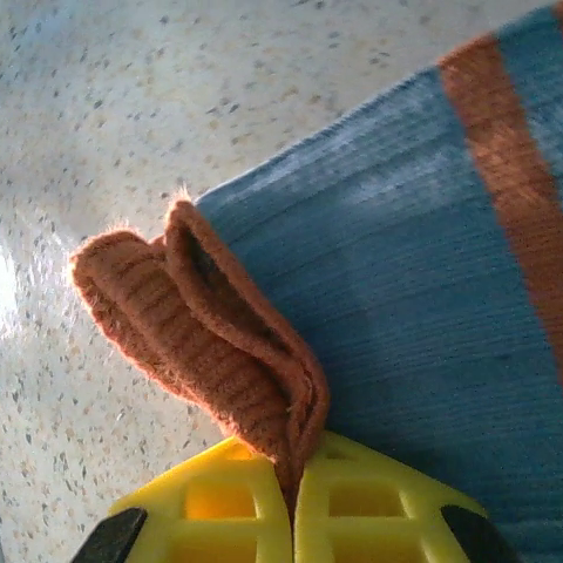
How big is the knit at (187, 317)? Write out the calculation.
True span ≈ 5.1 cm
Edge pixels: (118, 231), (304, 462)
Apparent span = √((304 − 118)² + (462 − 231)²) = 297 px
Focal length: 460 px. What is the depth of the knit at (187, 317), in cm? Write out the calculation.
Depth = focal length × true span / apparent span = 460 × 5.1 / 297 = 7.9 cm
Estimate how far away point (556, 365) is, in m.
0.074
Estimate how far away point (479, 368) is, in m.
0.079
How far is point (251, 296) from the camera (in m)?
0.082
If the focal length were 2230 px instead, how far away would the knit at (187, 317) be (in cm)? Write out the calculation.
Depth = focal length × true span / apparent span = 2230 × 5.1 / 297 = 38.3 cm
